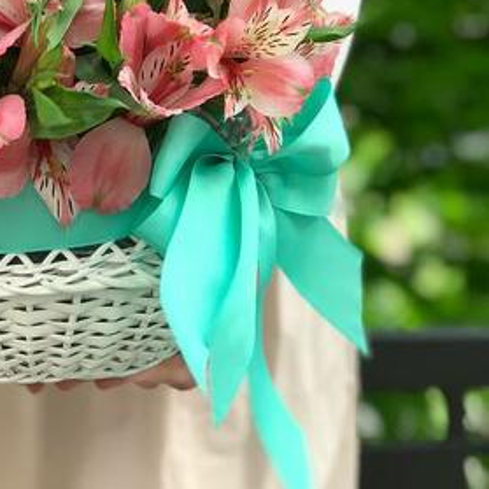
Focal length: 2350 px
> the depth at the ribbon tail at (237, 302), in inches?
39.0 inches
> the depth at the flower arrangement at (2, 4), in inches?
37.8 inches
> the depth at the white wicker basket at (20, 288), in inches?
38.4 inches
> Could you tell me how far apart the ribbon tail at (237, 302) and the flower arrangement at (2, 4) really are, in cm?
16.2 centimetres
